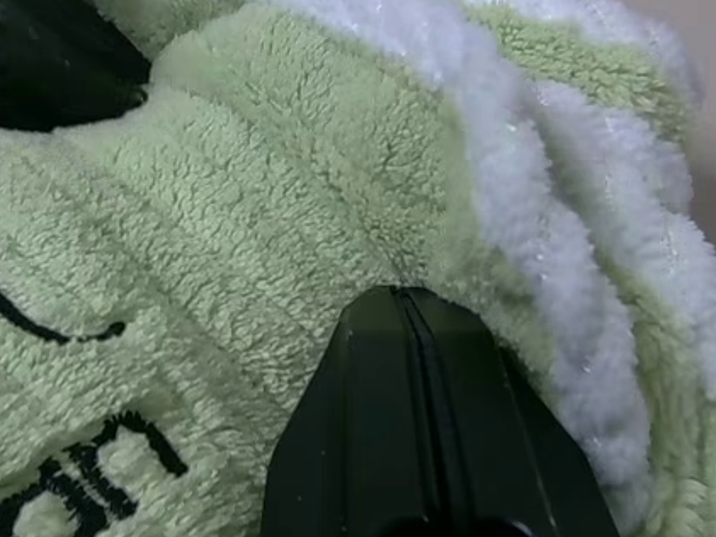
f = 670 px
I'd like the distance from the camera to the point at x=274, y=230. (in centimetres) approximately 9.2 cm
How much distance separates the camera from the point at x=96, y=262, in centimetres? approximately 8.0 cm
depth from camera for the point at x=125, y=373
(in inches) approximately 2.9 in
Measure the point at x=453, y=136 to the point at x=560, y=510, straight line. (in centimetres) approximately 4.6 cm
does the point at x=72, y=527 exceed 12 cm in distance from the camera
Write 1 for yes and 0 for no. 0
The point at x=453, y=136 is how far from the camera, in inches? approximately 3.4 in
